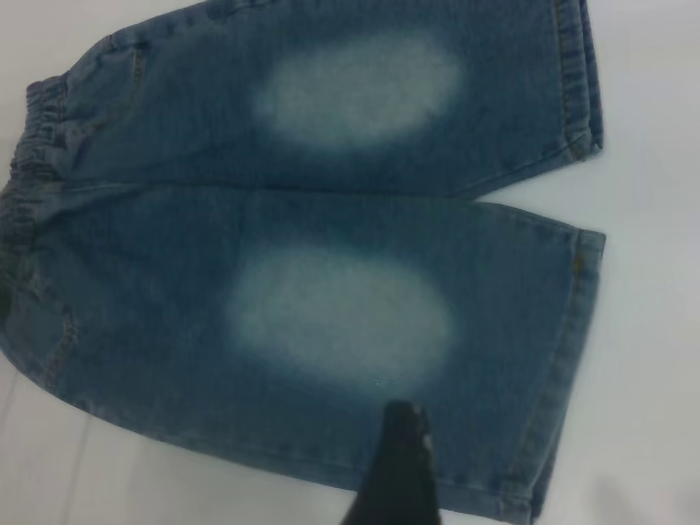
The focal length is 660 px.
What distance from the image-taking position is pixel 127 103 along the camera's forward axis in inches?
24.66

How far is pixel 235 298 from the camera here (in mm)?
528

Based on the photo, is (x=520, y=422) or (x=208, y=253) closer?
(x=520, y=422)

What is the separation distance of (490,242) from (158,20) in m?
0.403

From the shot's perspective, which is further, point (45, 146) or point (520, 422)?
point (45, 146)

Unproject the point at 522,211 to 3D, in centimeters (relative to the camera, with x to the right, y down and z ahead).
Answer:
(12.5, -4.0, 46.7)

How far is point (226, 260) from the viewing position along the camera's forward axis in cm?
53.9

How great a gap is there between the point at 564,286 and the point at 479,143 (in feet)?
0.417

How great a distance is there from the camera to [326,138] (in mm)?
549

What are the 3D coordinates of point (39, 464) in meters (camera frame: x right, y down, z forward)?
(-0.248, 0.159, 0.548)

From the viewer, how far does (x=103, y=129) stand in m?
0.623

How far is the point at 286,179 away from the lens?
54.7cm

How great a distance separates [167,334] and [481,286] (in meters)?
0.253

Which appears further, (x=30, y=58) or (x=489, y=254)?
(x=30, y=58)

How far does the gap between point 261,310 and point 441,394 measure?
0.155 metres

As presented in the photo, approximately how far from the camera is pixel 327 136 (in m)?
0.549

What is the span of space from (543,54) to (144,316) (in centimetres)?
37.3

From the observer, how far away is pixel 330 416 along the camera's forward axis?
472mm

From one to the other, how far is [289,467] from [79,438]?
0.618 ft

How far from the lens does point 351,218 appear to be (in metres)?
0.512

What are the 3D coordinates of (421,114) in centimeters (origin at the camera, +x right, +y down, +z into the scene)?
(6.1, -12.2, 52.4)
